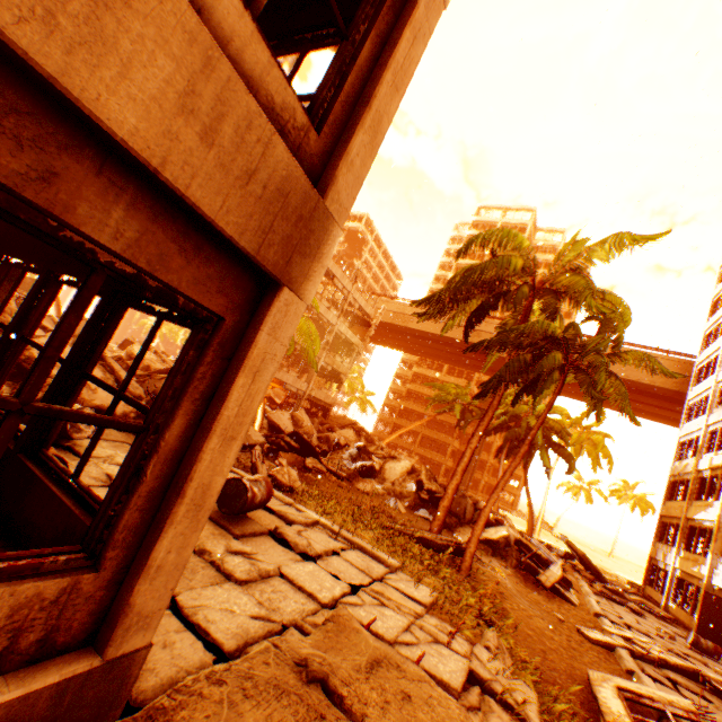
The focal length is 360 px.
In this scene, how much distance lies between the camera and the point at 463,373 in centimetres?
6181

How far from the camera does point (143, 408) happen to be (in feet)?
8.85

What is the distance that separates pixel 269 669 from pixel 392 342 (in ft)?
167

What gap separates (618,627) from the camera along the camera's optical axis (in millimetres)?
12344

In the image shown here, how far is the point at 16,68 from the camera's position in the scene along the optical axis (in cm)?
125

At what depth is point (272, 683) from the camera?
86.3 inches

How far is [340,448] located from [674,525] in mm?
22498

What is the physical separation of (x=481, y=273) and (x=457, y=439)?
158 feet

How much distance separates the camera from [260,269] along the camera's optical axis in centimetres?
229

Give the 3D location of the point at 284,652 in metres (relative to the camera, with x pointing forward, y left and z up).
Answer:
(2.51, 0.53, -2.03)

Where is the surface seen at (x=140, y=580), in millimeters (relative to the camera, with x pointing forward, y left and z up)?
(2100, 1283, -1276)

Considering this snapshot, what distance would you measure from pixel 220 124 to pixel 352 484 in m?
18.2

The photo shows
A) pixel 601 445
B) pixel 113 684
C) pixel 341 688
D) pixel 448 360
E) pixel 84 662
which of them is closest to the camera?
pixel 84 662

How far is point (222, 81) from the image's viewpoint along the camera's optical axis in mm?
1732

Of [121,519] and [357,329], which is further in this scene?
[357,329]

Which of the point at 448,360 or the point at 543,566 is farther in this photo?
the point at 448,360

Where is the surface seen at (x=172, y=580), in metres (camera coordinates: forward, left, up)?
(2.29, 1.20, -1.39)

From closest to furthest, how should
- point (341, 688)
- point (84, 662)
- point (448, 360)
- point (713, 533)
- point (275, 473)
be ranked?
1. point (84, 662)
2. point (341, 688)
3. point (275, 473)
4. point (713, 533)
5. point (448, 360)

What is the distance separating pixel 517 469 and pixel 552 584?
48.8 meters

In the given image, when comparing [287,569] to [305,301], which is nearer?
[305,301]

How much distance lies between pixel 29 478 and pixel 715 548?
2622 centimetres

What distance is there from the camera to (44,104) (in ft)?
4.38

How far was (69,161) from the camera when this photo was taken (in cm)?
144
